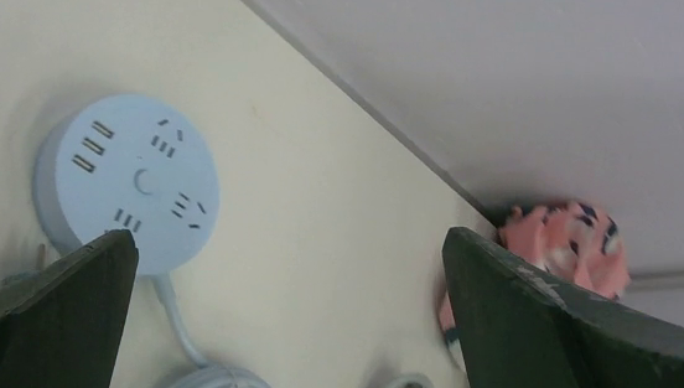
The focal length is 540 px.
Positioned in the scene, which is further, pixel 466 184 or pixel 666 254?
pixel 666 254

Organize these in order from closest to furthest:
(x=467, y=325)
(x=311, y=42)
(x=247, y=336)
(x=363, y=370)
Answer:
(x=467, y=325) → (x=247, y=336) → (x=363, y=370) → (x=311, y=42)

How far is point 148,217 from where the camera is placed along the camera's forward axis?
30.3 centimetres

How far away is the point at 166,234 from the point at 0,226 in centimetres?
8.7

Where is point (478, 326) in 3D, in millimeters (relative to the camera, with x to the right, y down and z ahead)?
(31, 30, 126)

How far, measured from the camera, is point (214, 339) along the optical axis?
0.355 metres

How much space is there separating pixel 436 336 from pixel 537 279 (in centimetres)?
48.3

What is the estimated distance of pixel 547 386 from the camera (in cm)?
9.4

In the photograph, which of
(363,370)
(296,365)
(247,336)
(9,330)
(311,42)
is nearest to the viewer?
(9,330)

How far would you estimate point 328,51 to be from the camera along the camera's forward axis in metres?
0.514

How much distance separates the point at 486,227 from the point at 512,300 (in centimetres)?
62.8

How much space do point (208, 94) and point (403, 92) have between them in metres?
0.242

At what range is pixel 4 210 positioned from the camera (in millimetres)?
266

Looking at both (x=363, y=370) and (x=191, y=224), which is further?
(x=363, y=370)

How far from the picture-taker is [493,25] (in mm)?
464

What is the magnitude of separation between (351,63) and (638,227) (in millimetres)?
477

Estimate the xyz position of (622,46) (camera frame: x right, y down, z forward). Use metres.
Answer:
(0.236, -0.125, 0.467)

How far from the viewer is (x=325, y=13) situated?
1.564 feet

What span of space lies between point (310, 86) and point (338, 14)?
0.069 m

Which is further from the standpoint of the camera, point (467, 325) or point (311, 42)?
point (311, 42)

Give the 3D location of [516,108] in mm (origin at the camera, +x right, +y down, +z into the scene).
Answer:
(177, -88, 563)

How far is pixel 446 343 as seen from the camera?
1.891 feet

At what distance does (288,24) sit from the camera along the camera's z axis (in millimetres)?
479
